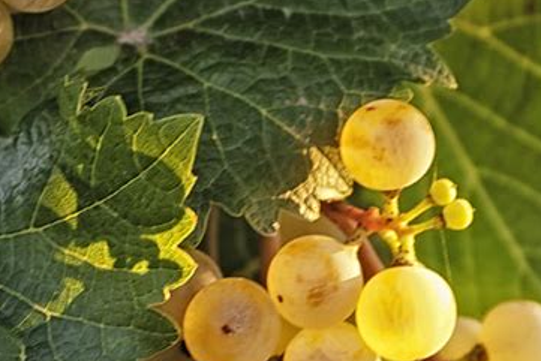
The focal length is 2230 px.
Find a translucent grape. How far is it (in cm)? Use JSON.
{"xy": [406, 313], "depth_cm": 34.0}
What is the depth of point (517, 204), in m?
0.441
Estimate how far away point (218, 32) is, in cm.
37.7
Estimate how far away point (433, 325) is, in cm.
34.4
